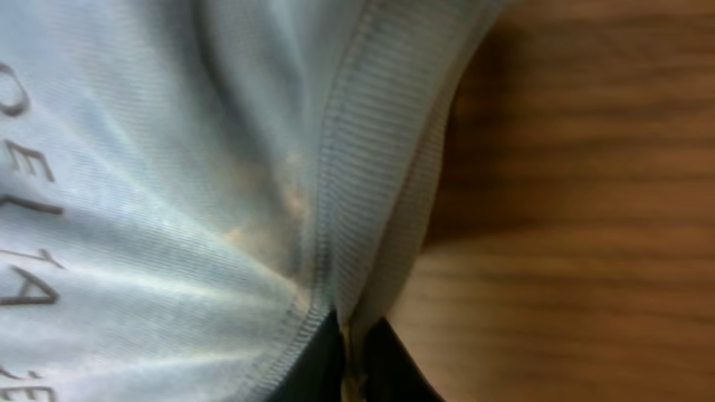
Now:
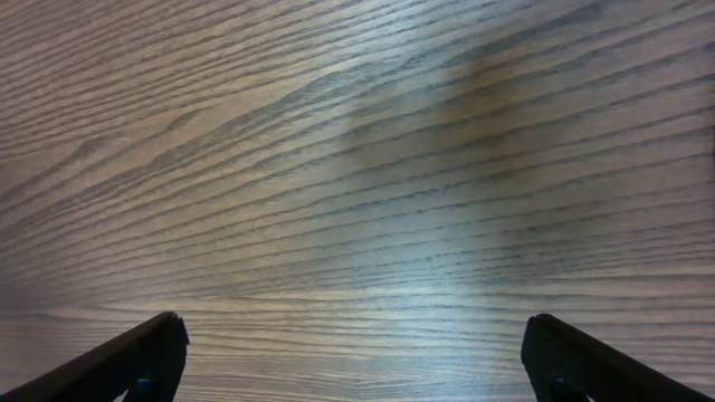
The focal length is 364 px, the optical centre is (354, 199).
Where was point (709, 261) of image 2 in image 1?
out of view
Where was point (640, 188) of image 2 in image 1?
out of view
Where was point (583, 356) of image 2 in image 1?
on the gripper
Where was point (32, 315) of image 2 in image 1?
out of view
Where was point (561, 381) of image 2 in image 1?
on the gripper
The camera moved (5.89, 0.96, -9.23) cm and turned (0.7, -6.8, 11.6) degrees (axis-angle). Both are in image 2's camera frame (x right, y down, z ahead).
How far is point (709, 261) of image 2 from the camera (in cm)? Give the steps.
Match in image 1: out of view, so can't triangulate
Depth by eye ≈ 16.0 cm
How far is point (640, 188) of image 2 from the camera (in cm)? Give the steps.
Match in image 1: out of view, so can't triangulate
Depth by eye ≈ 15.5 cm
